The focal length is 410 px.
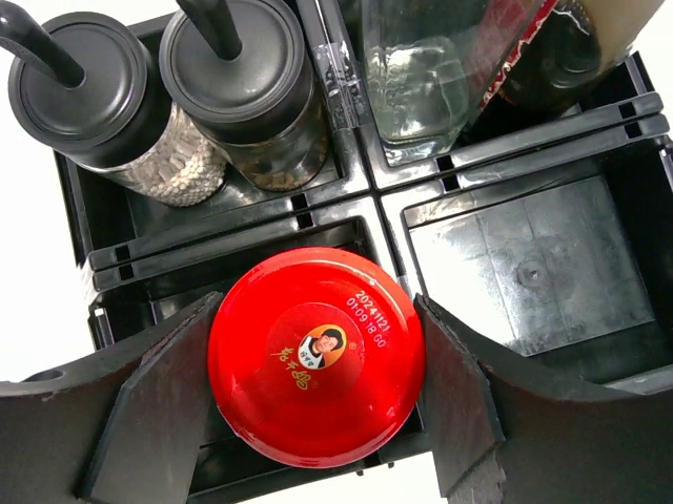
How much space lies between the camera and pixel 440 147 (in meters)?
0.202

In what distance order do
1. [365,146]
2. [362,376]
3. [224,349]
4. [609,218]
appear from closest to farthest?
1. [224,349]
2. [362,376]
3. [365,146]
4. [609,218]

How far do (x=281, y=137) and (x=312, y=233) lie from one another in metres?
0.047

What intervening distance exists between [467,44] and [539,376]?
17.9 centimetres

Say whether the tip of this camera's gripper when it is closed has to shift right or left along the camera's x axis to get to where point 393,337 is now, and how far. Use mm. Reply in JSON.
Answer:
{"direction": "right", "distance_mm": 20}

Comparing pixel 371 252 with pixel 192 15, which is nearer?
pixel 192 15

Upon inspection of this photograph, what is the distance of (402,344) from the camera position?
0.096m

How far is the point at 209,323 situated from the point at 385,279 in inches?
2.09

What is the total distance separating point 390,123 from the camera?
20.3cm

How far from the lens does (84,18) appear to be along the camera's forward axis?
172 mm

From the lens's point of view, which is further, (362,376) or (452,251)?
(452,251)

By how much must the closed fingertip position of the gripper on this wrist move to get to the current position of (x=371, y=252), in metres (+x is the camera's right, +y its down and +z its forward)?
(0.022, -0.019, 0.041)

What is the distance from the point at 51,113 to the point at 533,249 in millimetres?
266

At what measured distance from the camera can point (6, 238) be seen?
0.281 metres

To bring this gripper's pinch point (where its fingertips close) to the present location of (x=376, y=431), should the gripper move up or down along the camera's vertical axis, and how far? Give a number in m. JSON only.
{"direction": "down", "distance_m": 0.025}

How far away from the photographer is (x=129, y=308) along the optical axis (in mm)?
244

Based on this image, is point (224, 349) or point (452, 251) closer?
point (224, 349)

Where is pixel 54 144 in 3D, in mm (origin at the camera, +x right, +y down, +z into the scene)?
(-117, -47, 169)

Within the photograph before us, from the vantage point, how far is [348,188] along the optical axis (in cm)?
19.3

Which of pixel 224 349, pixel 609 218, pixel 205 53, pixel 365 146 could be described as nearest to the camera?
pixel 224 349

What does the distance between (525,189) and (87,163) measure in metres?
0.234

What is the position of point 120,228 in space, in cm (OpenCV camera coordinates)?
(-13.9, -1.9, 26.2)

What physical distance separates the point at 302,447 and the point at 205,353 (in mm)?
45

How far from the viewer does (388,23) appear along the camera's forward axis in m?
0.203

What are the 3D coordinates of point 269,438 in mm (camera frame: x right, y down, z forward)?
(-19, 51, 115)

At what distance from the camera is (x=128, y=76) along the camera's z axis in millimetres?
170

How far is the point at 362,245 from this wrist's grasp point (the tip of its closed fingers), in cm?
5.9
